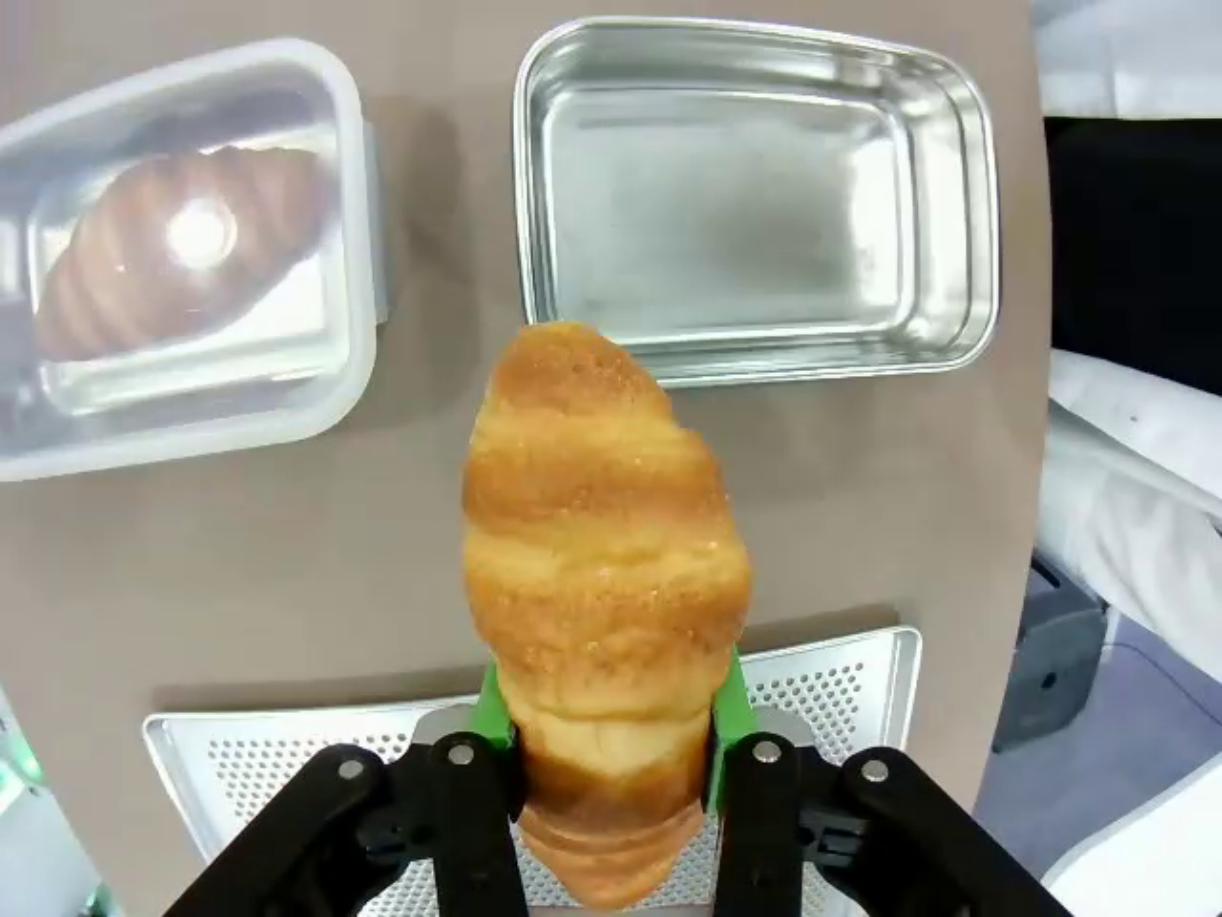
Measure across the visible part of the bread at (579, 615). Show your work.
True size ~ 4.6 cm
Opposite edges: (473, 613), (746, 619)
Size in the image = sqrt((746 - 473)**2 + (619 - 613)**2) = 273 px
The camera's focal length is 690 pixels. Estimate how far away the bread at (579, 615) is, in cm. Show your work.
Distance from the camera = focal length * true size / size in the image = 690 * 4.6 / 273 = 11.6 cm
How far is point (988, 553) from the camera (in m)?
0.34
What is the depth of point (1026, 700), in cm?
100.7
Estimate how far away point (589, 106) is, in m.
0.25
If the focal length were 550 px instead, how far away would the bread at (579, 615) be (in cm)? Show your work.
Distance from the camera = focal length * true size / size in the image = 550 * 4.6 / 273 = 9.3 cm
